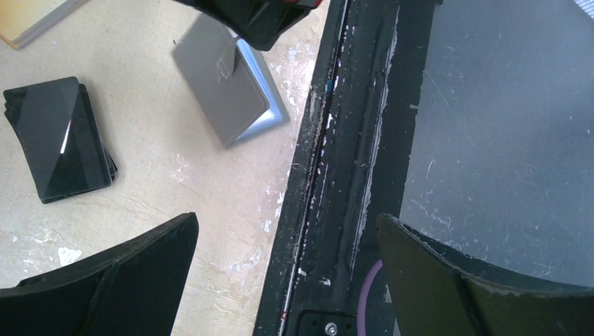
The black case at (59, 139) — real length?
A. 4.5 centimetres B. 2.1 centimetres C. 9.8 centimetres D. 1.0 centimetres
C

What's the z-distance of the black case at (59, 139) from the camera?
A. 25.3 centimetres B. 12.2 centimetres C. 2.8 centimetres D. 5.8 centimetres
A

